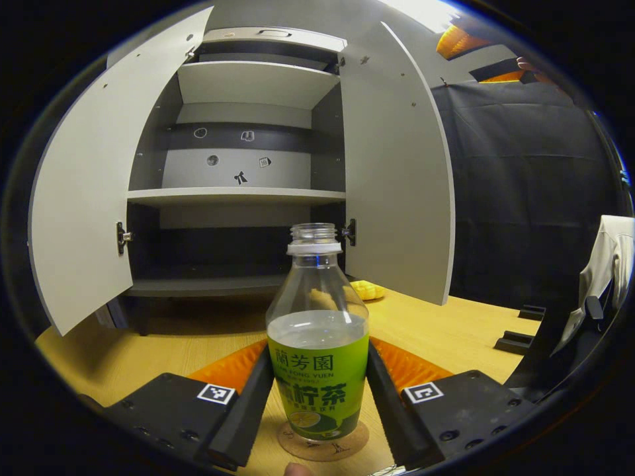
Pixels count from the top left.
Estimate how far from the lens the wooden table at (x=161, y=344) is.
7.9 cm
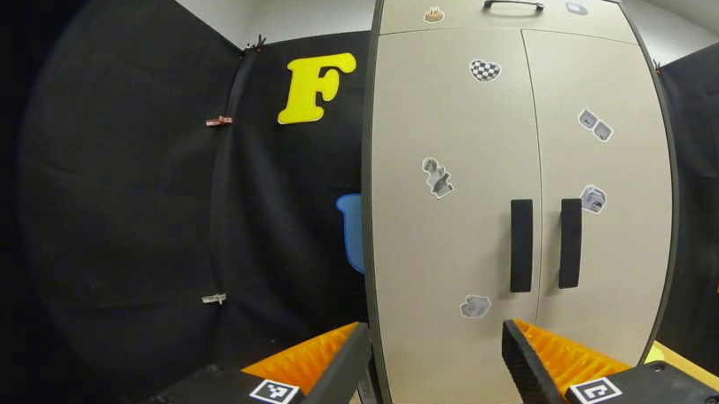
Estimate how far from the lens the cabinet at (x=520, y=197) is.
34.6 cm
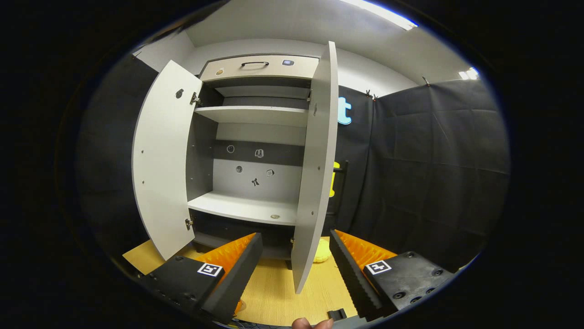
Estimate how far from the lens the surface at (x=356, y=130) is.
114.4 cm
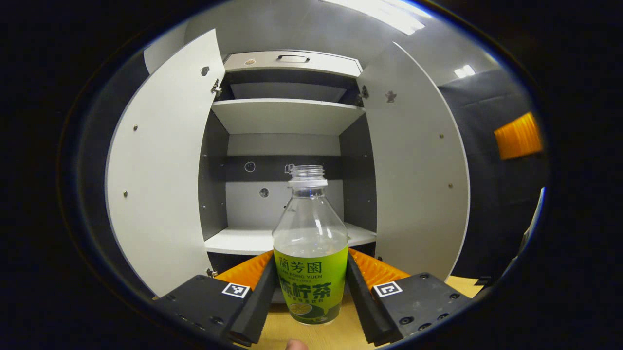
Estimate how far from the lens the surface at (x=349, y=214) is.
15.8 cm
